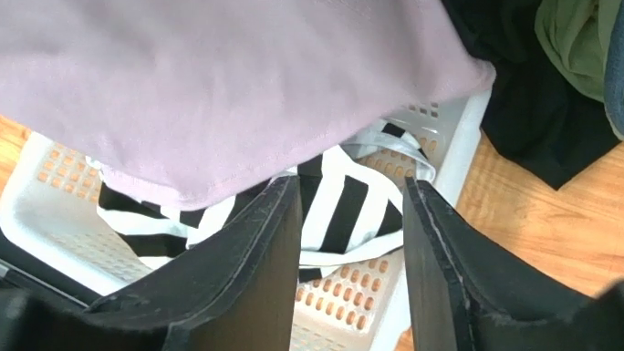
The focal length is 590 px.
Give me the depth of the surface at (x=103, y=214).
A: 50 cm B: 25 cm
A
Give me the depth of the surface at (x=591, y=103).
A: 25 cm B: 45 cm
B
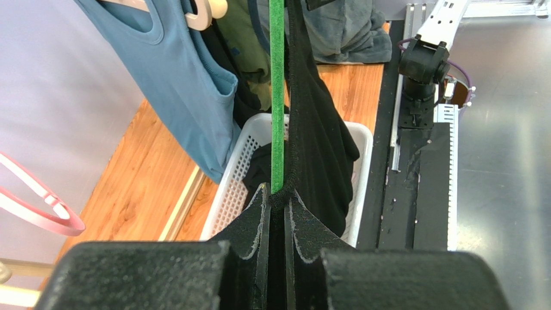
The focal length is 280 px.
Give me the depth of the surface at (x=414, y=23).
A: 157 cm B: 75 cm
B
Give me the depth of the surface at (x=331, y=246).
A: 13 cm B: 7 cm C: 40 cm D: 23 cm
B
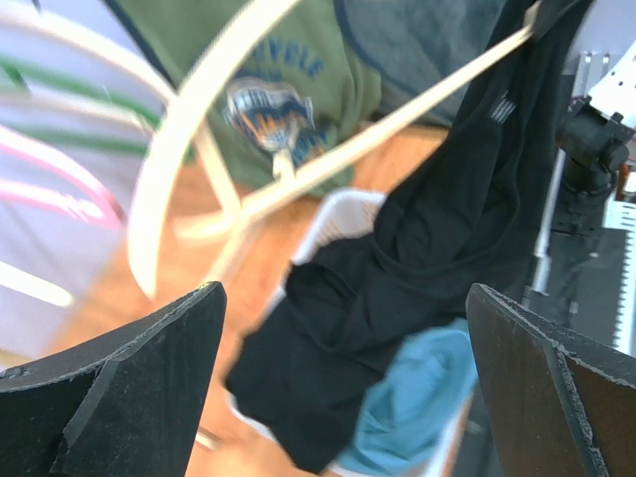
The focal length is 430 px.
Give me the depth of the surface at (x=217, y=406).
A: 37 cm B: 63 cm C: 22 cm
B
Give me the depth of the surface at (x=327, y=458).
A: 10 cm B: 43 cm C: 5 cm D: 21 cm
B
